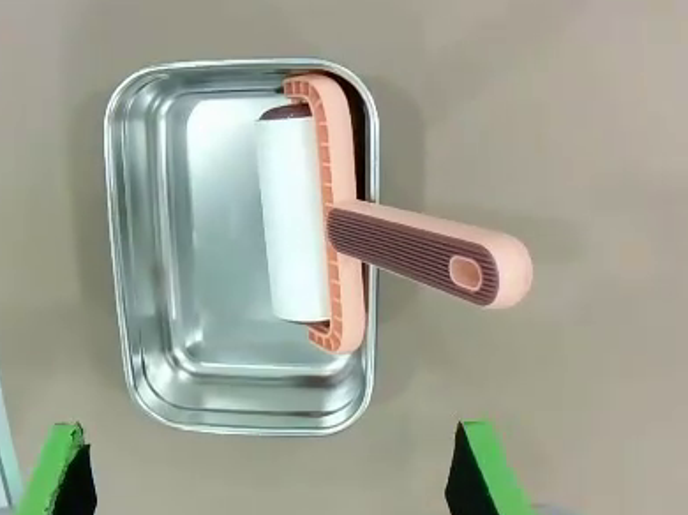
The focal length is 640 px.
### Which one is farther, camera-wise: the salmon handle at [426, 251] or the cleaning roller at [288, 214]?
the cleaning roller

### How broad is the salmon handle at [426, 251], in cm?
about 2.4 cm

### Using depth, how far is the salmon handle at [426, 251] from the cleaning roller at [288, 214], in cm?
about 9.7 cm

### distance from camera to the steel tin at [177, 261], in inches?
about 14.0 in

